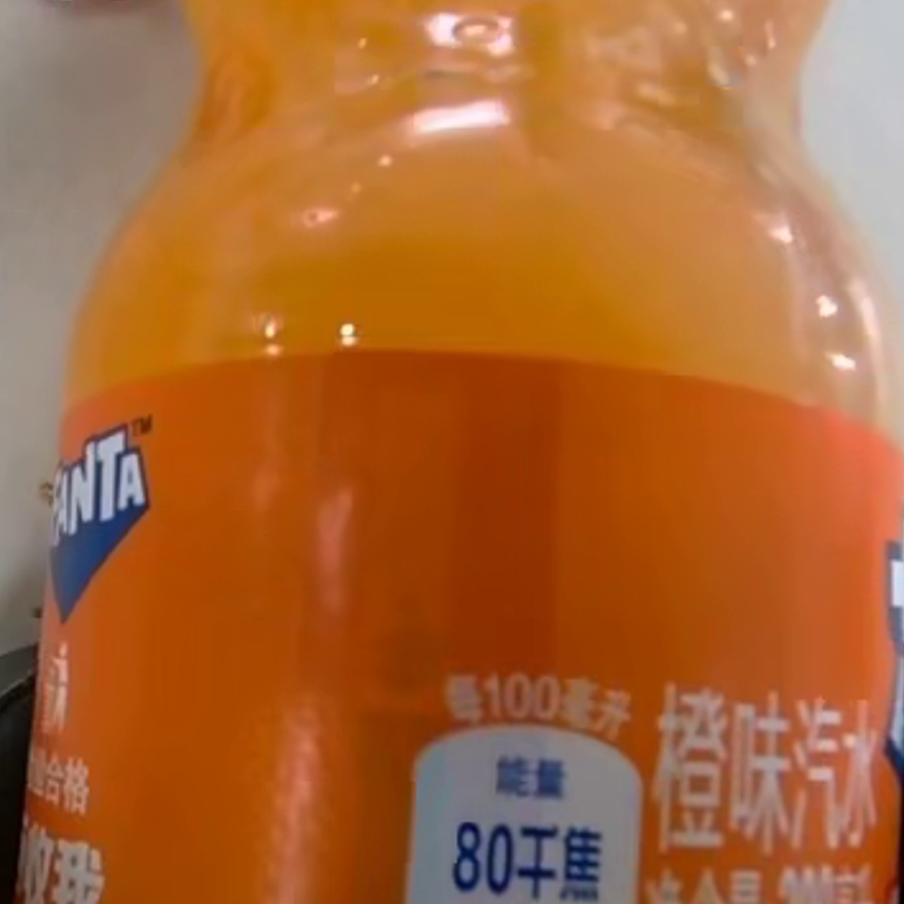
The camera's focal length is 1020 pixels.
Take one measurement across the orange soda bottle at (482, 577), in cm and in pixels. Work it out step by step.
True size ≈ 5.6 cm
Opposite edges: (53, 571), (898, 584)
Size in the image = sqrt((898 - 53)^2 + (584 - 571)^2) = 845 px
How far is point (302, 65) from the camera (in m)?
0.066
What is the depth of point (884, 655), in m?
0.065
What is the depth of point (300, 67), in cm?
6.7
